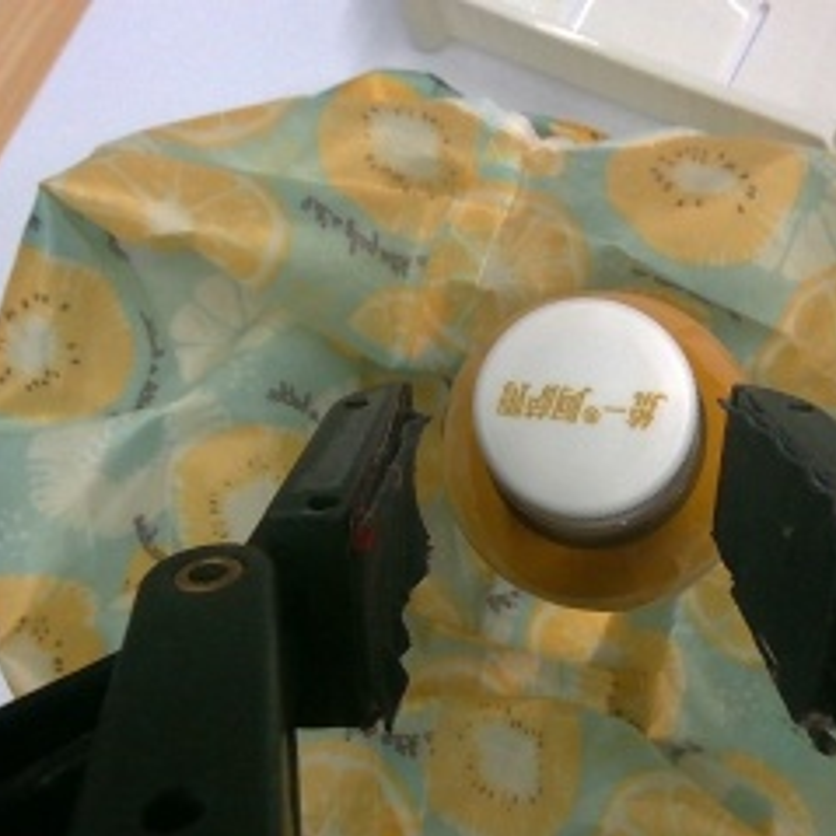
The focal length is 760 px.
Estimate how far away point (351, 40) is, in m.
0.30
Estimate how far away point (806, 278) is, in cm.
19.3
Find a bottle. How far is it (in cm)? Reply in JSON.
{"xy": [585, 428], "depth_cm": 9.9}
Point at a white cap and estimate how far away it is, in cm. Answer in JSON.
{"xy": [585, 383], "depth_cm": 9.9}
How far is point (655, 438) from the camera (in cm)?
9.7
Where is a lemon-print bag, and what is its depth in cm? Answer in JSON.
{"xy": [281, 253], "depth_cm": 18.5}
